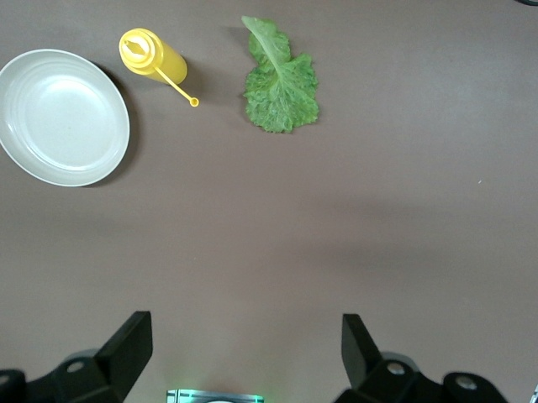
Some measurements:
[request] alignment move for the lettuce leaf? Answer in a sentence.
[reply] For the TCP to aim directly at the lettuce leaf, the required in-plane correction is 1.1 inches to the right and 7.7 inches up.
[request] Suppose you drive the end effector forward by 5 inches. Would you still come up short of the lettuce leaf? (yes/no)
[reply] Yes.
